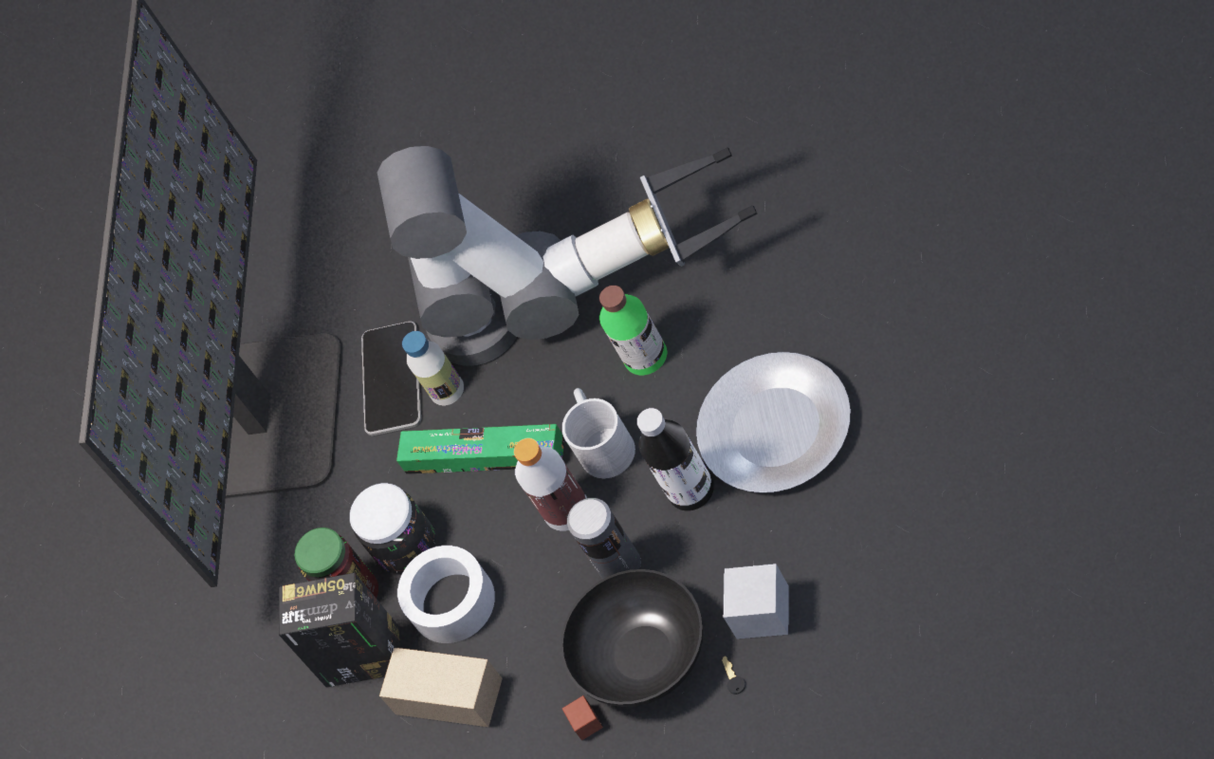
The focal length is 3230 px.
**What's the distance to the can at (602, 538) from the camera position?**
Roughly 374 cm

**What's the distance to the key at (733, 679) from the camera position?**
Roughly 374 cm

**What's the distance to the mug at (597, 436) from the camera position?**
Roughly 395 cm

